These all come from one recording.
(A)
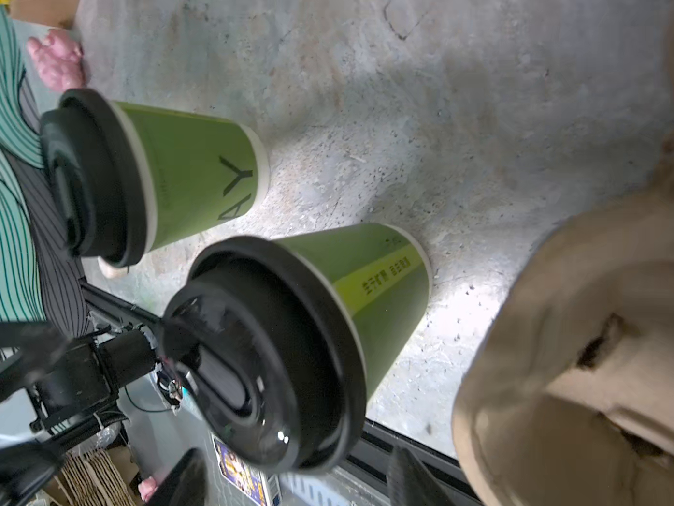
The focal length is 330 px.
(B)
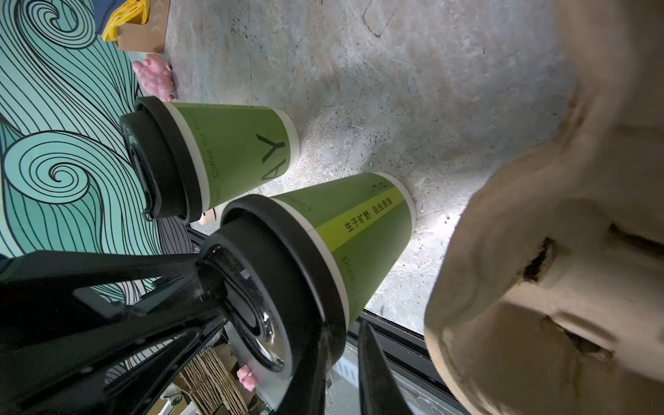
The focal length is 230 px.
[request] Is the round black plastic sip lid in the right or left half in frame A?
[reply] Left
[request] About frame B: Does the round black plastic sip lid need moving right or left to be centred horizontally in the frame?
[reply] Right
